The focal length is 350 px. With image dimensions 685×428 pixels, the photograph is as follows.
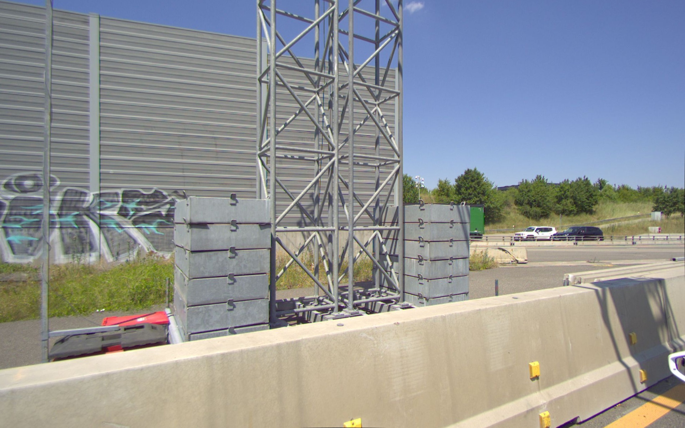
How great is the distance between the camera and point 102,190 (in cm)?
866

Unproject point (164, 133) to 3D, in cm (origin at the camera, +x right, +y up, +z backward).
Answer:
(-461, 204, -896)

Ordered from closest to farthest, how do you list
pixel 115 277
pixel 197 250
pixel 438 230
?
pixel 197 250 < pixel 438 230 < pixel 115 277

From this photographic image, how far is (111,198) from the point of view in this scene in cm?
871

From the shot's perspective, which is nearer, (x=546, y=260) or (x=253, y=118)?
(x=253, y=118)

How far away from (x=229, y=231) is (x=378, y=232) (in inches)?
105

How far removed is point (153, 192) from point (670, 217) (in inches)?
2986

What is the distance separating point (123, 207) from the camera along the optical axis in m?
8.81

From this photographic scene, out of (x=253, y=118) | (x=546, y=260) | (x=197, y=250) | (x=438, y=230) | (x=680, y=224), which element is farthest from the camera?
(x=680, y=224)

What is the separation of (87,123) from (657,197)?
7935cm

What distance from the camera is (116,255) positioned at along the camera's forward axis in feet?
28.6

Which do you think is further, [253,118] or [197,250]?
[253,118]

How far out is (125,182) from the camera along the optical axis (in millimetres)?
8763

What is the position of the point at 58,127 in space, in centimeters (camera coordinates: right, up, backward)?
(-680, 202, -834)

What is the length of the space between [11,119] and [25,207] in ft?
6.39

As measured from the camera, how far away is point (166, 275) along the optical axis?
6.82 m

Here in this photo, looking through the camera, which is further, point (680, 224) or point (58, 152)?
point (680, 224)

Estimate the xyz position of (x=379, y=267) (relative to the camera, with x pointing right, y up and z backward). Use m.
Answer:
(0.52, -0.75, -5.38)

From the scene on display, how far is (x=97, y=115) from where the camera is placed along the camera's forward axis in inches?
339

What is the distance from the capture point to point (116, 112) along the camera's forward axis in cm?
871

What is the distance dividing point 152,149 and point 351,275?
589cm

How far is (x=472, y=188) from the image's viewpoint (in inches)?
2431

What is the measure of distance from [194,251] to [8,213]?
8.01 m
